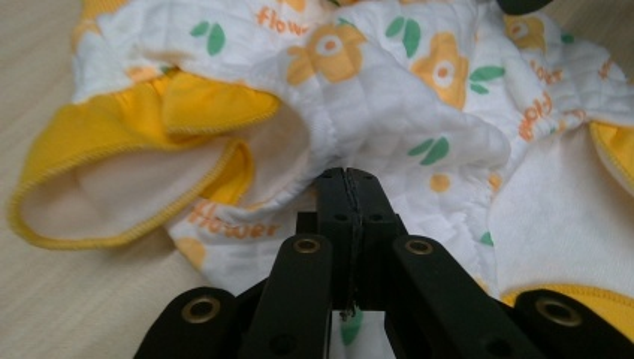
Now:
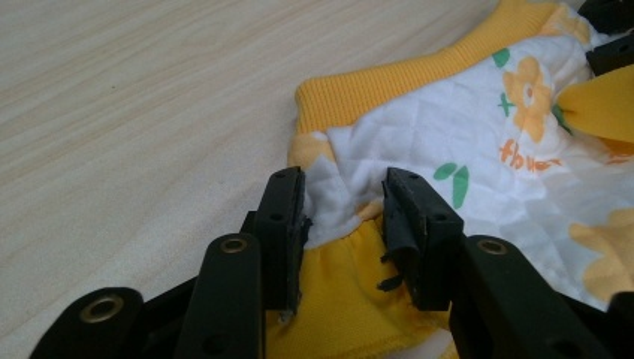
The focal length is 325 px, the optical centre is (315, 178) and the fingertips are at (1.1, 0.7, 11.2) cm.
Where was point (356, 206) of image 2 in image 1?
[126, 70]
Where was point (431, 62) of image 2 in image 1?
out of view
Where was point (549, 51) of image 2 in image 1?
out of view
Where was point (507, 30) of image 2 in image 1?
out of view
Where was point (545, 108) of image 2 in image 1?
out of view
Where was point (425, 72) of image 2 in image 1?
out of view
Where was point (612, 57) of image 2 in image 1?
out of view
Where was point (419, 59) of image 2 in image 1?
out of view
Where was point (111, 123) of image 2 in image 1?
out of view
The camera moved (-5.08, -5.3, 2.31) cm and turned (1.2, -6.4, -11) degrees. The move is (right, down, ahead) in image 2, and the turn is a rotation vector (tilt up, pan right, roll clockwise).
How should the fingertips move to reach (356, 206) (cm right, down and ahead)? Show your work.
In image 1: (126, 70)
Lens distortion: small
Without the rotation = (126, 70) rotated by (-1.2, 6.4, 11) degrees = (194, 54)
Disparity in x = 194 - 356 = -162 px
Pixels from centre = 194 - 315 = -121 px
Depth = (focal length * move right - pixels from centre * move ahead) / disparity = (325 * (-5.08) - (-121) * 2.31) / (-162) = (-1651 - (-279.51)) / (-162) = -1371.49 / (-162) = 8.5 cm
Right of the camera = (x - centre x) * depth / focal length = (356 - 315) * 8.5 / 325 = 1.1 cm
Down from the camera = (y - centre y) * depth / focal length = (206 - 178) * 8.5 / 325 = 0.7 cm
Offset = (right, down, depth) - fingertips = (1.1, 0.7, 8.5) - (1.1, 0.7, 11.2) = (0.0, 0.0, -2.7) cm
Would closing now pinch that exact spot? maybe
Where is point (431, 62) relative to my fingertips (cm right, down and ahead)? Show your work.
In image 1: out of view, so can't triangulate
Depth: about 10.6 cm
Right of the camera = (x - centre x) * depth / focal length = (431 - 315) * 10.6 / 325 = 3.8 cm
Down from the camera = (y - centre y) * depth / focal length = (62 - 178) * 10.6 / 325 = -3.8 cm
Offset = (right, down, depth) - fingertips = (3.8, -3.8, 10.6) - (1.1, 0.7, 11.2) = (2.7, -4.5, -0.6) cm
Would closing now pinch that exact spot? no
